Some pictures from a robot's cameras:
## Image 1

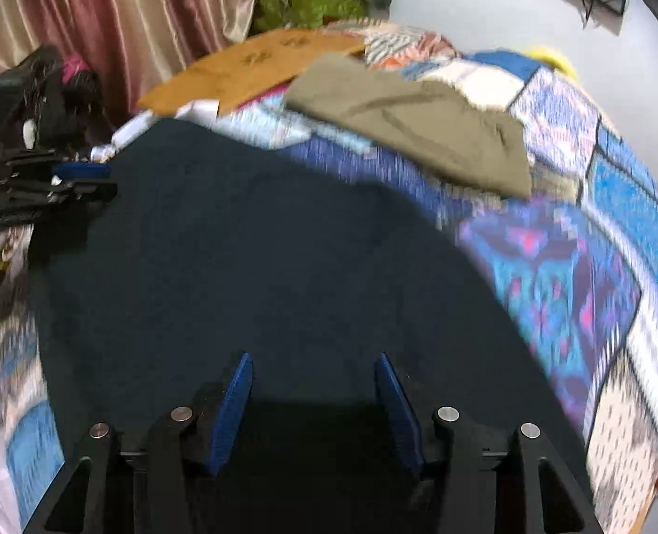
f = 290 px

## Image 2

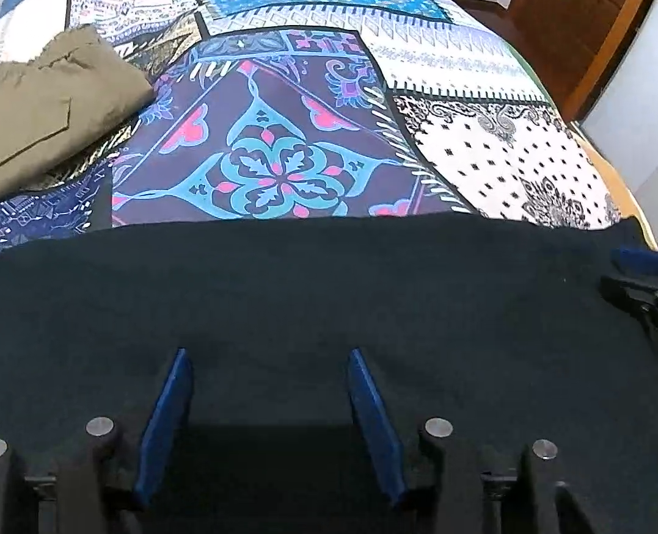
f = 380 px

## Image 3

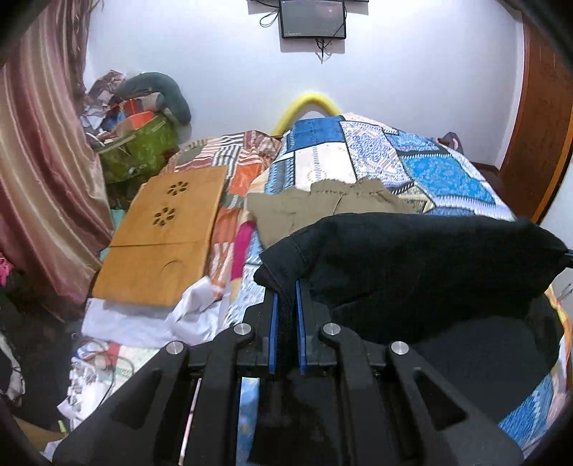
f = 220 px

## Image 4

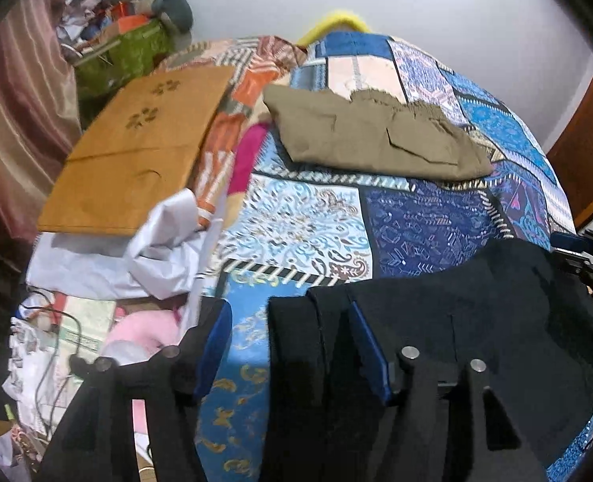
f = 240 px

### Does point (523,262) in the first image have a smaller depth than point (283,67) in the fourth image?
yes

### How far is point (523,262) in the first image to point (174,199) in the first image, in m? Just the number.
0.267

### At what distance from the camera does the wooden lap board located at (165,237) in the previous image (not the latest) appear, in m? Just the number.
0.505

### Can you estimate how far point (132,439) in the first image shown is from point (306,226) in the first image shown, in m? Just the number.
0.138

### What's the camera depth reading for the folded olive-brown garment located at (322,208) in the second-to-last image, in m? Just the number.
0.443

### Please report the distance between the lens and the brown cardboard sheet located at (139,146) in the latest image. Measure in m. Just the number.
0.344

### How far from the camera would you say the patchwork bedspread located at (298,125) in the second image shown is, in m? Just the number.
0.224

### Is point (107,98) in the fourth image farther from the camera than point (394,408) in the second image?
yes

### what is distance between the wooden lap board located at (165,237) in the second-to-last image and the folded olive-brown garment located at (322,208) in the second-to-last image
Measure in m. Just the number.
0.395

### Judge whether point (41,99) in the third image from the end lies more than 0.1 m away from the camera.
yes

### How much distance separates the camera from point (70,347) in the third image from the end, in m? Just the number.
0.117

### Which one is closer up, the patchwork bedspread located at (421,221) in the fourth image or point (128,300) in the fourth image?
patchwork bedspread located at (421,221) in the fourth image

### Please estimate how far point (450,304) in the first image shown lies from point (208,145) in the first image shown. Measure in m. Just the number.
0.210

